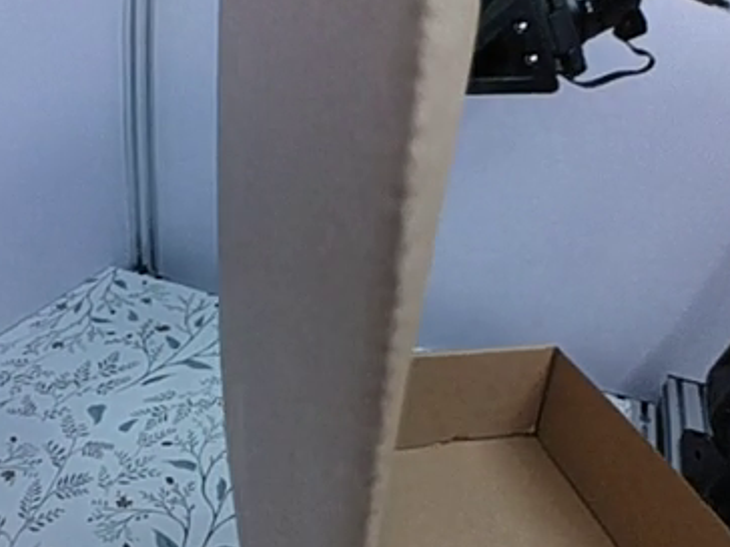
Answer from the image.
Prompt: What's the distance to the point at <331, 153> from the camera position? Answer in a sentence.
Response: From the lens, the point at <331, 153> is about 2.6in away.

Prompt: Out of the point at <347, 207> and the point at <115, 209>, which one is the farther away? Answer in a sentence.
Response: Between the point at <115, 209> and the point at <347, 207>, the one that lies farther from the camera is the point at <115, 209>.

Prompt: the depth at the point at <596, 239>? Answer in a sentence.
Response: The z-distance from the camera to the point at <596, 239> is 29.6in.

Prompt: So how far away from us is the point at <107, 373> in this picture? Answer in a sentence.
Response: By my estimate, the point at <107, 373> is 27.0in from the camera.

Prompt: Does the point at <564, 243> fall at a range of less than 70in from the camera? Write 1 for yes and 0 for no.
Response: 1

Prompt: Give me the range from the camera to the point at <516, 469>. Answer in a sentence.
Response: The scene depth at the point at <516, 469> is 13.9in.

